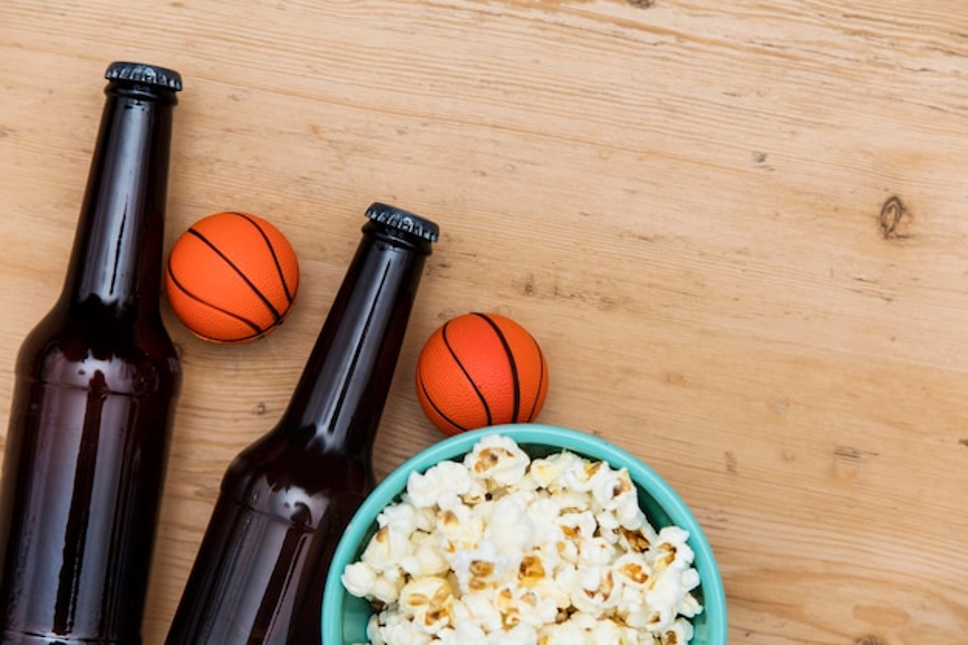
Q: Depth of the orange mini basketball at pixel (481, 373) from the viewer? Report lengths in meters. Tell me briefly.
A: Looks like 0.574 m.
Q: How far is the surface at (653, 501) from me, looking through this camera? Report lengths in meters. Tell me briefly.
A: Maybe 0.575 m.
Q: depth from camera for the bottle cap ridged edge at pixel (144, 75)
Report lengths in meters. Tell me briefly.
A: 0.581 m from the camera.
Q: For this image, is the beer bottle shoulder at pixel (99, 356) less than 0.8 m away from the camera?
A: yep
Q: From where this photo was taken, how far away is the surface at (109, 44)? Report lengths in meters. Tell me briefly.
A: I'd estimate 0.625 m.
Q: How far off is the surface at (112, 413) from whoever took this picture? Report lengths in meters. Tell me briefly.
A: Close to 0.585 m.
